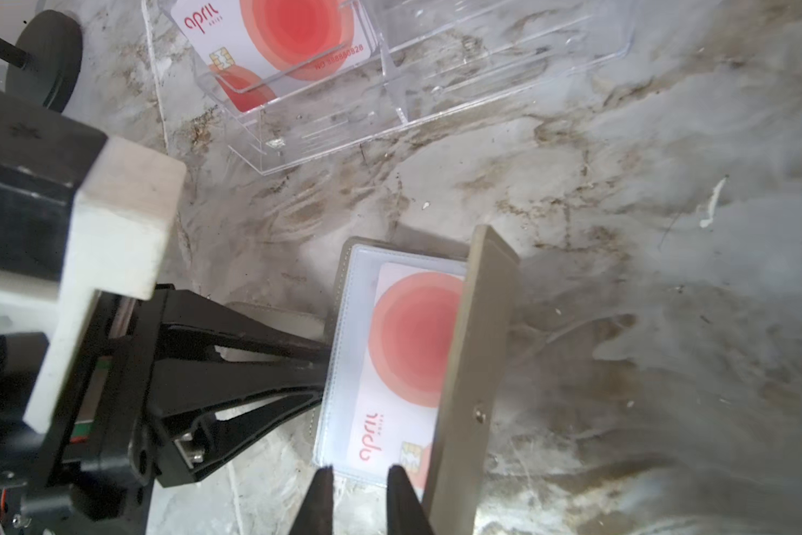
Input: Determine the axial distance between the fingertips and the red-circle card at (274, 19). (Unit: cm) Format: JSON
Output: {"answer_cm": 14.4}
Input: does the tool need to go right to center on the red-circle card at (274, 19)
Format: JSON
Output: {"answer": false}
